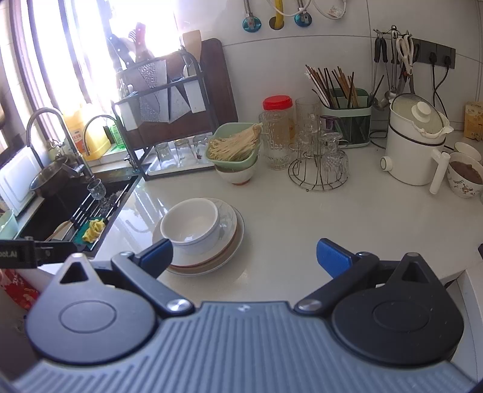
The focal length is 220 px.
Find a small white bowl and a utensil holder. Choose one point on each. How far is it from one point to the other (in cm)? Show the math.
Small white bowl: at (237, 178), depth ~ 56.3 cm
Utensil holder: at (353, 123), depth ~ 60.2 cm
Offset in the image plane ~ 39.2 cm
Depth offset = 60.2 - 56.3 = 3.9 cm
Distance = sqrt(offset in the image plane**2 + depth offset**2) = sqrt(39.2**2 + 3.9**2) = 39.4 cm
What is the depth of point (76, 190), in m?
0.865
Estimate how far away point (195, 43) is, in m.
0.502
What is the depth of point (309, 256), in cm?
39.3
